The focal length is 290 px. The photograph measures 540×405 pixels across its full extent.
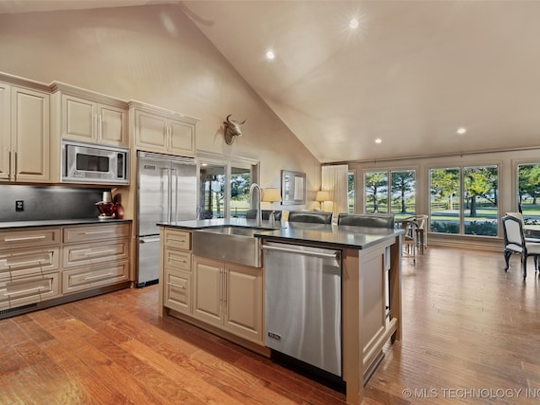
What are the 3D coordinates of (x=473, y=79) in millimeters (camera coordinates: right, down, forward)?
(3136, -1904, 4389)

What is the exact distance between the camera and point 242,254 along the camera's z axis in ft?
6.89

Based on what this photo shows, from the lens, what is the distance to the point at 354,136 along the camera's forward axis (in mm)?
6728

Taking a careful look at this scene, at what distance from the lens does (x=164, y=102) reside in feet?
14.6

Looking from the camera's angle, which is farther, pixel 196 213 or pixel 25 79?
pixel 196 213

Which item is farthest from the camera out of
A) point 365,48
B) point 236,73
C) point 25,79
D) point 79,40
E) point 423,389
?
point 236,73

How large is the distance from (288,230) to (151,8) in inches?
162

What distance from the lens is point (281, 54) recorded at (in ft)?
16.1

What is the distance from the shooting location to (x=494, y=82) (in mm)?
4379

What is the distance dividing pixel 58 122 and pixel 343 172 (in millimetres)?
6628

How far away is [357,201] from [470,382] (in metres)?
6.60

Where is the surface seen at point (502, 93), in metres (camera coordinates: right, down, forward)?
(3.73, -1.75, 4.56)

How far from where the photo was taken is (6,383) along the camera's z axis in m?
1.78

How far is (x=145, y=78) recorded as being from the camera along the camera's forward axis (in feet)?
13.8

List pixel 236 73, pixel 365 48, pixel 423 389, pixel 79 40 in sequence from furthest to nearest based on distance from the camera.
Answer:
1. pixel 236 73
2. pixel 365 48
3. pixel 79 40
4. pixel 423 389

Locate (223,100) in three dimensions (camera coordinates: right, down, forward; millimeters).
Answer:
(-877, -1943, 5433)

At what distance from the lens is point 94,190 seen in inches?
152

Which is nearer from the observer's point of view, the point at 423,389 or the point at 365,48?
the point at 423,389

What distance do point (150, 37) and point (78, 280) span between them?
3475mm

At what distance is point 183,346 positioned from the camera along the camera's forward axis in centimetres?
222

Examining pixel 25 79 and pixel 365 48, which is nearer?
pixel 25 79

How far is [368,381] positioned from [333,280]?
0.70 meters

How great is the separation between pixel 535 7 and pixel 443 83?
1.42 meters
